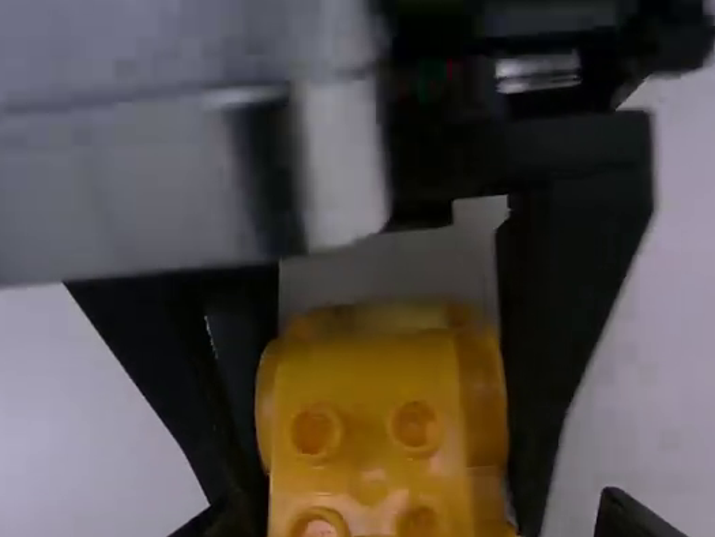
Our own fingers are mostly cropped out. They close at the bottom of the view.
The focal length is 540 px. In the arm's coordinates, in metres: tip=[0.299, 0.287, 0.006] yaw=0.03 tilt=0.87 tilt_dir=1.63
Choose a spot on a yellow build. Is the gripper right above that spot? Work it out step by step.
Yellow build: at (377, 470)
Spot straight below the gripper: (425, 522)
Gap right in the image ≈ -0.008 m
Gap up in the image ≈ 0.008 m
Image right, in the arm's axes = (cos(yaw), sin(yaw)) = (cos(0.03), sin(0.03)) = (1.000, 0.030)
Image up, in the arm's axes = (-sin(yaw), cos(yaw)) = (-0.030, 1.000)
Move = gap right × image right + gap up × image up = -0.008 × (1.000, 0.030) + 0.008 × (-0.030, 1.000) = (-0.008, 0.008) m
Target = tip + move = (0.299, 0.287) + (-0.008, 0.008) = (0.291, 0.295) m
Length of the move = √((-0.008)² + 0.008²) = 0.011 m
Lined up (within 0.02 m)? 0.011 < 0.02, so yes
